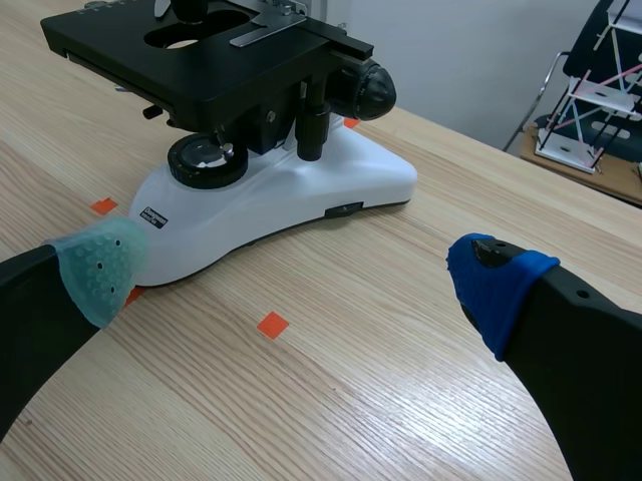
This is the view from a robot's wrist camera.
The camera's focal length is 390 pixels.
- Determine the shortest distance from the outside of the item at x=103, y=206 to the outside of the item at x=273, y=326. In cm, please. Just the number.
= 19.5
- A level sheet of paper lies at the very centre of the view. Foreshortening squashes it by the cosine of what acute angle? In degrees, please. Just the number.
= 41
